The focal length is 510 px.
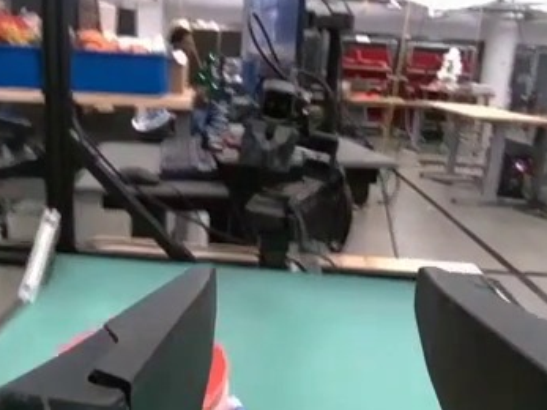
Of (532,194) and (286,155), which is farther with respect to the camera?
(532,194)

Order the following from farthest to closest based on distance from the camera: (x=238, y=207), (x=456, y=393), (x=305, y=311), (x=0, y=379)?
(x=238, y=207) > (x=305, y=311) > (x=0, y=379) > (x=456, y=393)

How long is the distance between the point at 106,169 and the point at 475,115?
16.086 feet

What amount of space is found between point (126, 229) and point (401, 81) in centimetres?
540.5

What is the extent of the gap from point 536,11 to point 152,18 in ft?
13.678

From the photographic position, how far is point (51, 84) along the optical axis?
81.2 cm

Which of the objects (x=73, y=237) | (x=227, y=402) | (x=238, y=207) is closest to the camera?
(x=227, y=402)

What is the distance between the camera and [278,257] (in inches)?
35.54

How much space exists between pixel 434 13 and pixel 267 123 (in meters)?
5.698

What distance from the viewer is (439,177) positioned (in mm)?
6194

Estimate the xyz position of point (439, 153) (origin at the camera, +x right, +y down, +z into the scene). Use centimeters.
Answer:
(202.8, -62.8, 630.4)

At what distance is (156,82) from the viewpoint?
2667 millimetres

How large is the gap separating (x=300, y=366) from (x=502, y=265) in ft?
11.335

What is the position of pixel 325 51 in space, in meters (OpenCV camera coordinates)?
(0.174, -0.516, 1.722)

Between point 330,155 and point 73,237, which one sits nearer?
point 330,155

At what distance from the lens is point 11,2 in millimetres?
2957

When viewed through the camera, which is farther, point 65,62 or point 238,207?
point 238,207

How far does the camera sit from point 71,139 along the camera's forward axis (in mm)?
844

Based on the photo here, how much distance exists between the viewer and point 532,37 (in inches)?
224.64

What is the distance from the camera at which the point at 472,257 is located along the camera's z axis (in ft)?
12.494

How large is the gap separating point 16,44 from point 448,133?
4.937 metres

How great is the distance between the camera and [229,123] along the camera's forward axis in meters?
0.719

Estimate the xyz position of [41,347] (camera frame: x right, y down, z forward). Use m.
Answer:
(-0.288, 0.177, 0.631)
